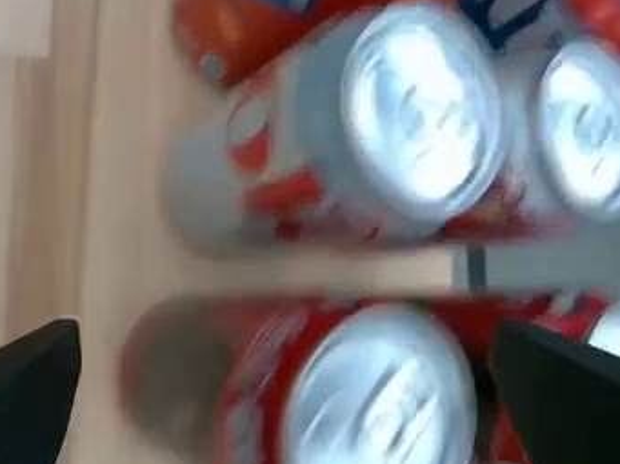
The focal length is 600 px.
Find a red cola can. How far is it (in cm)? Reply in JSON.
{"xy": [579, 124], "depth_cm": 18.2}
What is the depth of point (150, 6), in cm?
25.5
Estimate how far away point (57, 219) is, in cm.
37.2
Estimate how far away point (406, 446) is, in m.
0.139
